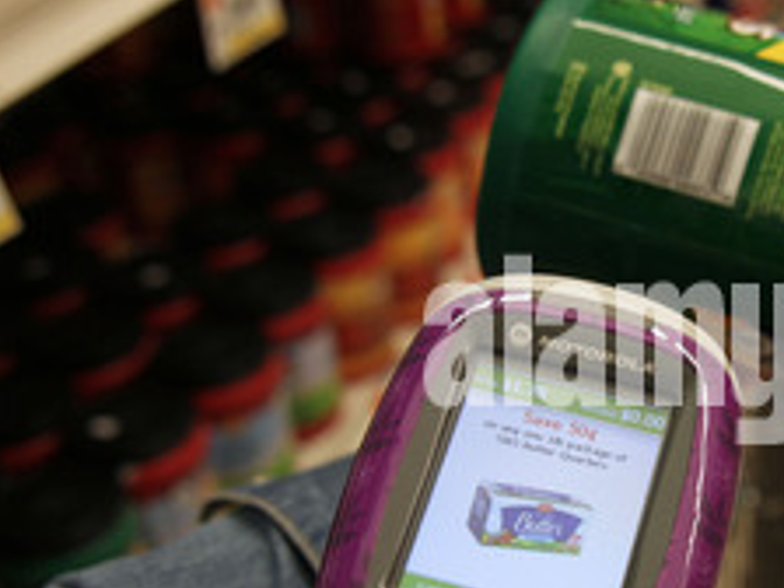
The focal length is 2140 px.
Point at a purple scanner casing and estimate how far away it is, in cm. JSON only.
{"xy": [666, 519], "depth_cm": 49.4}
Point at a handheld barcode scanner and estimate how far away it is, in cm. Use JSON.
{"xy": [533, 530], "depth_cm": 50.3}
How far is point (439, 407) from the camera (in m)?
0.508
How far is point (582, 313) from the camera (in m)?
0.505
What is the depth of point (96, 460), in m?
0.674
